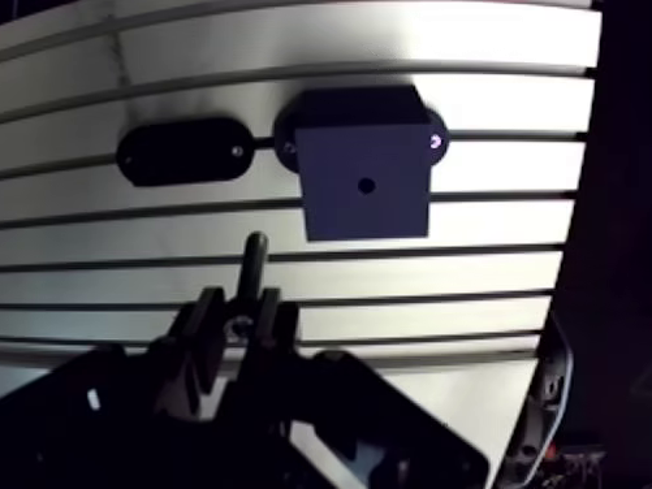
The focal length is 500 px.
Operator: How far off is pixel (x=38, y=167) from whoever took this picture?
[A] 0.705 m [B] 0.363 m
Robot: B
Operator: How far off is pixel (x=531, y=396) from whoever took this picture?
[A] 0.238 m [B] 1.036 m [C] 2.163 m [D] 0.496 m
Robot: D
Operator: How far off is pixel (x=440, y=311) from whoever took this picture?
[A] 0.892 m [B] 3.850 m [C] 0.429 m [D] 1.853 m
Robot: C
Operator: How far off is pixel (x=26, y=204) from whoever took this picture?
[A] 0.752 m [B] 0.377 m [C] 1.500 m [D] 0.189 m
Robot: B
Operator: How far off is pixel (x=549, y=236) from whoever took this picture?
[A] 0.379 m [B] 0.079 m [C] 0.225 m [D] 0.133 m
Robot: A
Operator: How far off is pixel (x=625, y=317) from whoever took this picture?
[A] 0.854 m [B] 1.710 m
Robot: B
